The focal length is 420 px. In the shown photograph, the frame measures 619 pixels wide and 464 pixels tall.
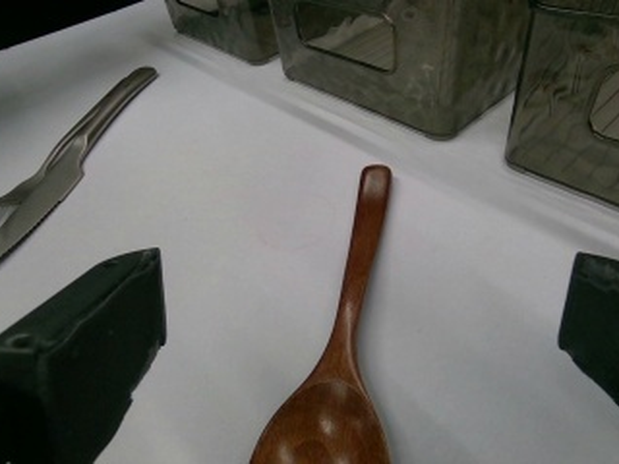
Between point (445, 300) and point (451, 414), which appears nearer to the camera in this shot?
point (451, 414)

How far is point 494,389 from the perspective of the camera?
0.136 metres

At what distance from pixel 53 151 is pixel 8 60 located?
247 mm

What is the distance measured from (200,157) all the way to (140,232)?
0.212ft

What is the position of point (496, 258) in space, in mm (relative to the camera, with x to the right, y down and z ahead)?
(77, 11, 172)

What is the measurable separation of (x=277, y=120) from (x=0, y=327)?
0.609 ft

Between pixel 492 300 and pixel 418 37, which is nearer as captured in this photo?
pixel 492 300

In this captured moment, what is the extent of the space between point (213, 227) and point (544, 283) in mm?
151

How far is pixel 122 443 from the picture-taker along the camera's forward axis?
0.475ft

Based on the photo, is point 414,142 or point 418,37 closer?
point 418,37

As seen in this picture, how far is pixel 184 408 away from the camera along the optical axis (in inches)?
5.90

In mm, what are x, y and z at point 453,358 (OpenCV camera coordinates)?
(50, 44, 145)

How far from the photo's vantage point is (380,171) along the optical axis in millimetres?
210

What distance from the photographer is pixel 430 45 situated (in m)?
0.199

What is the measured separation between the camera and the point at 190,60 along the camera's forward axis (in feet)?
1.213

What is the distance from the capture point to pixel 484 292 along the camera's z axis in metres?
0.161

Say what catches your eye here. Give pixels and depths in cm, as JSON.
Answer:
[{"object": "spoon", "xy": [349, 329], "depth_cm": 14.8}]

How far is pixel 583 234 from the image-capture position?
0.172m
